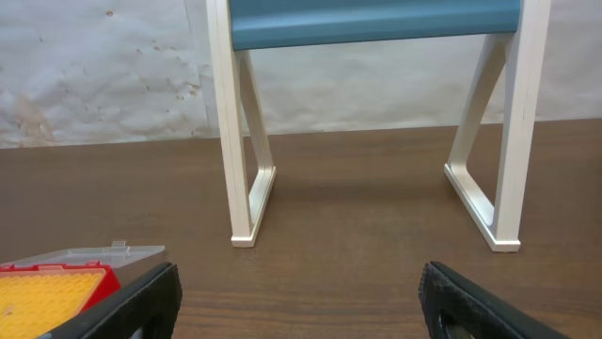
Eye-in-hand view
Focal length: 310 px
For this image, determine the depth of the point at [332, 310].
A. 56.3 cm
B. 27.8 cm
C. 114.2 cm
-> B
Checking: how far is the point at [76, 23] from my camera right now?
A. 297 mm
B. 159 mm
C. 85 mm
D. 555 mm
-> D
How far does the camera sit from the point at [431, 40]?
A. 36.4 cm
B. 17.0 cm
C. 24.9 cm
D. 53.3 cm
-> D
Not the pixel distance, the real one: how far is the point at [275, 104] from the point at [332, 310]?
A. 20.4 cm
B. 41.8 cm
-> B
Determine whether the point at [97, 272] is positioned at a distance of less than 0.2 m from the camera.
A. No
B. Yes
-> A
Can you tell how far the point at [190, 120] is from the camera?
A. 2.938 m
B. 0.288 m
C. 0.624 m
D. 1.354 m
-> C
